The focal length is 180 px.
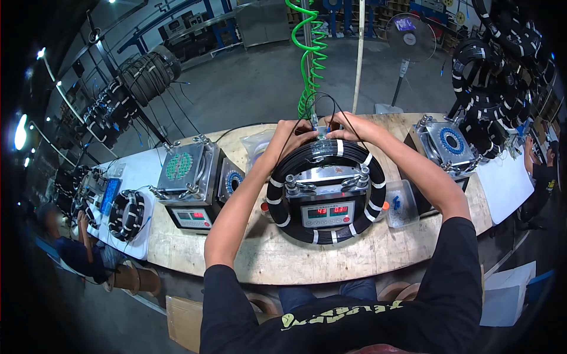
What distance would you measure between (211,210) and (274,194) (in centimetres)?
24.1

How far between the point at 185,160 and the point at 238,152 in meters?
0.35

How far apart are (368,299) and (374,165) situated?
495 millimetres

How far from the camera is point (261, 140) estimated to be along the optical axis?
2.193 feet

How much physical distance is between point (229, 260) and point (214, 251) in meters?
0.04

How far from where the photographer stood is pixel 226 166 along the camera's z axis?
24.52 inches

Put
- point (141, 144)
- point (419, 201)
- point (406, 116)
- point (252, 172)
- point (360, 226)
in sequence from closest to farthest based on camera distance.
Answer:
point (252, 172) → point (360, 226) → point (419, 201) → point (406, 116) → point (141, 144)

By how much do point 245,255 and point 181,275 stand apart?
3.940 feet

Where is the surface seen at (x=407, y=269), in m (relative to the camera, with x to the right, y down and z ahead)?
(0.774, 0.722, 0.921)

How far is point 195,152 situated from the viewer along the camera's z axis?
1.709ft

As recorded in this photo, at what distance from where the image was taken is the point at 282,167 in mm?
417

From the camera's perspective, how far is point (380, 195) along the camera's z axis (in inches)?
17.18

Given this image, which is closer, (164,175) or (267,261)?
(164,175)

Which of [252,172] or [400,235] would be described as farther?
[400,235]

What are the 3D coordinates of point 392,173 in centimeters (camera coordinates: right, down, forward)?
(41.0, 3.6, 68.8)

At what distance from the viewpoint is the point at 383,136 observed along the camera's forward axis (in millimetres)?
360

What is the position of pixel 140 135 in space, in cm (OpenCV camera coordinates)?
(-104.9, -20.0, 87.9)

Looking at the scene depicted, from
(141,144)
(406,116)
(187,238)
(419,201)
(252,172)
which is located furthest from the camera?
(141,144)

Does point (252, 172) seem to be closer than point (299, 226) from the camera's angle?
Yes

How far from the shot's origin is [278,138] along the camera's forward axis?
1.360ft

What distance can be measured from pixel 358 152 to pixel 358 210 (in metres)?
0.20

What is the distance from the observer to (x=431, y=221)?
0.56 metres

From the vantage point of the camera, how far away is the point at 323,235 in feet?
1.63
